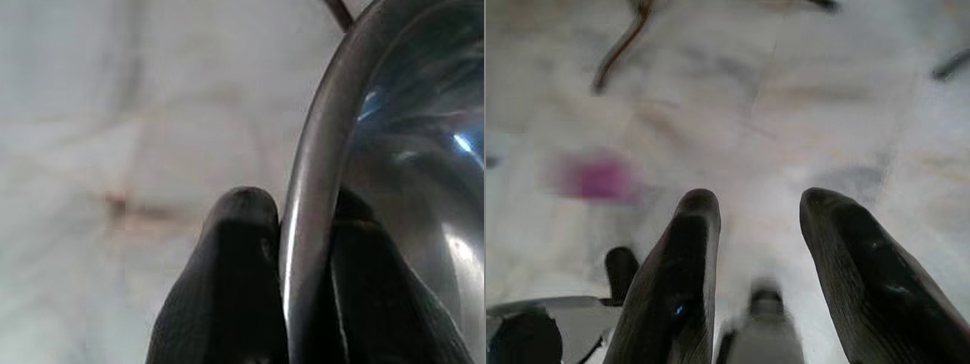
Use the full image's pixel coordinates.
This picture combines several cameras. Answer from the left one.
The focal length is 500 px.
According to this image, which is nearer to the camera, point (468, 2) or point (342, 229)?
point (342, 229)

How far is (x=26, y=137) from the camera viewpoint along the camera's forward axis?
0.811 m

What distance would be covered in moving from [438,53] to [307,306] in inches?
3.60

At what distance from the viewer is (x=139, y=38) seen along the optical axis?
0.826 meters

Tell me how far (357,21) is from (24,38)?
86.9cm

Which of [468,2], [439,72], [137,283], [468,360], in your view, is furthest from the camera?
[137,283]

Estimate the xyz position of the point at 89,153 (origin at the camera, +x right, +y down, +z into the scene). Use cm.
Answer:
(-24.2, -4.5, 79.3)

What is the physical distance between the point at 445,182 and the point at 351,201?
3.68 inches

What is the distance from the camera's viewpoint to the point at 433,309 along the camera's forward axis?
0.206 feet

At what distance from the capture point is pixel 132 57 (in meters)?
0.821

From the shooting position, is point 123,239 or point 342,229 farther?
point 123,239

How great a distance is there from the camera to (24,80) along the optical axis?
827 millimetres

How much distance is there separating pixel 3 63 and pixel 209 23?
0.351m

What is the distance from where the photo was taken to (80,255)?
74.4 cm

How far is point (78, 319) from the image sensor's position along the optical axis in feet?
2.345

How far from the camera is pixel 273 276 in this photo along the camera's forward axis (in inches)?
2.57

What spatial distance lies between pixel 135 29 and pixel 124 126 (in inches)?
6.67

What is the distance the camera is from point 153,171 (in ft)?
2.533

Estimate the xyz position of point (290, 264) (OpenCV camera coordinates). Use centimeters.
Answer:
(0.7, 1.1, 6.8)

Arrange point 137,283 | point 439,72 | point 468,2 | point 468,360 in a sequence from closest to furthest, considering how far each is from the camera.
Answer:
point 468,360
point 468,2
point 439,72
point 137,283

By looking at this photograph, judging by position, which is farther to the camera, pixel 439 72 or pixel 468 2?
pixel 439 72

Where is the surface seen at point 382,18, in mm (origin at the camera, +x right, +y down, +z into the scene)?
(26, -30, 91)

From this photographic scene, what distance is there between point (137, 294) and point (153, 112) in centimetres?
28.4
